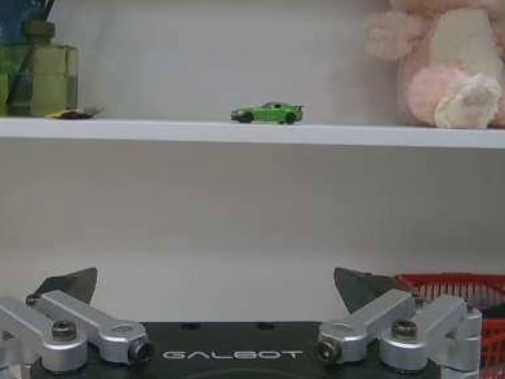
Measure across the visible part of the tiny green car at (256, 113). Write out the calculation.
Real size ≈ 8.3 cm
Edge pixels: (230, 113), (302, 113)
Size in the image = 302 − 230 = 72 px
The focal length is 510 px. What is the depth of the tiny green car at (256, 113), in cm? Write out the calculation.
Distance from the camera = focal length × real size / size in the image = 510 × 8.3 / 72 = 58.8 cm
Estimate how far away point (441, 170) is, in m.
0.774
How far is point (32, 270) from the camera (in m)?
0.771
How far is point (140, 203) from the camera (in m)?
0.765
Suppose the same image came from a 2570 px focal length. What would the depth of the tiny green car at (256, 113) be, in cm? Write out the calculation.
Distance from the camera = focal length × real size / size in the image = 2570 × 8.3 / 72 = 296.3 cm
